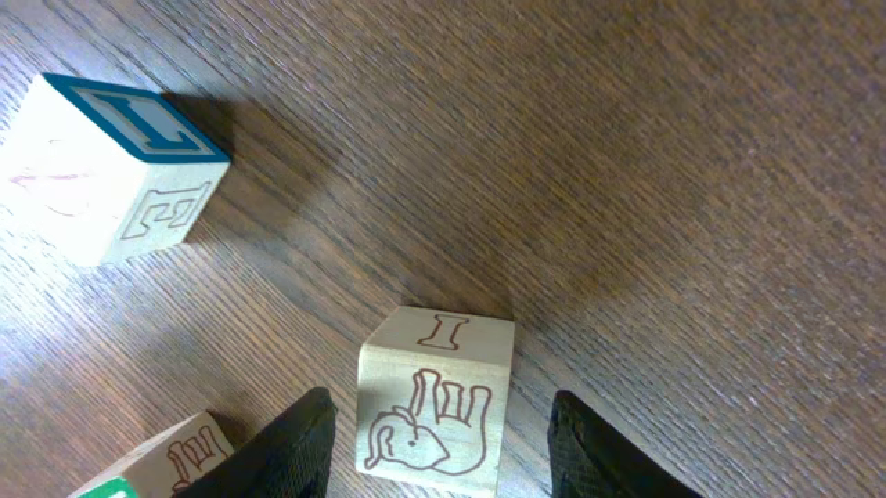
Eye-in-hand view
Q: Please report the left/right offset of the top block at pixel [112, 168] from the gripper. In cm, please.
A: 6.8 cm left.
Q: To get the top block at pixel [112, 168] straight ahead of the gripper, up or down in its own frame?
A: Up.
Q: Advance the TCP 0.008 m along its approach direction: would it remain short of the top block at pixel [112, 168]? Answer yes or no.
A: Yes.
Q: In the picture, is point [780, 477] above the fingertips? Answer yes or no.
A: No.
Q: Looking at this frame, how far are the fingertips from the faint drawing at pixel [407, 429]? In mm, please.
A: About 8 mm.
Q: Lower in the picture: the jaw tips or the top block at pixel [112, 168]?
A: The jaw tips.
